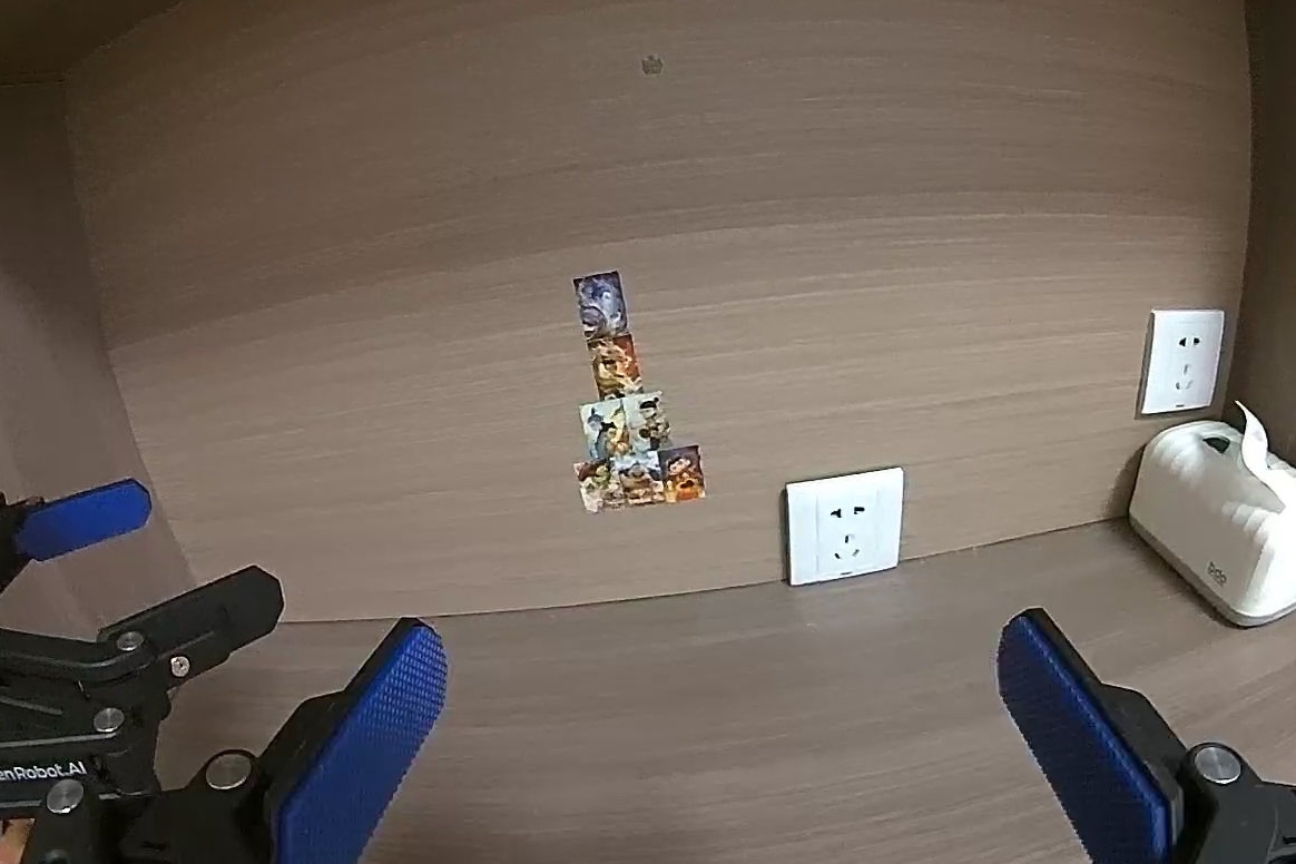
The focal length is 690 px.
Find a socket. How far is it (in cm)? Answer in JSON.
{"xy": [842, 527], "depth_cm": 47.7}
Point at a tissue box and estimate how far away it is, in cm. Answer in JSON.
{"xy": [1236, 532], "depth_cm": 36.8}
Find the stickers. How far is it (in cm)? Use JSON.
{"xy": [628, 400], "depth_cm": 43.3}
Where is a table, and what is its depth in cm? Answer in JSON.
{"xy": [723, 820], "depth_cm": 32.0}
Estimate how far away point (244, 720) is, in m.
0.380
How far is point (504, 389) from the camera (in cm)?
42.2
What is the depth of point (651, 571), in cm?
49.1
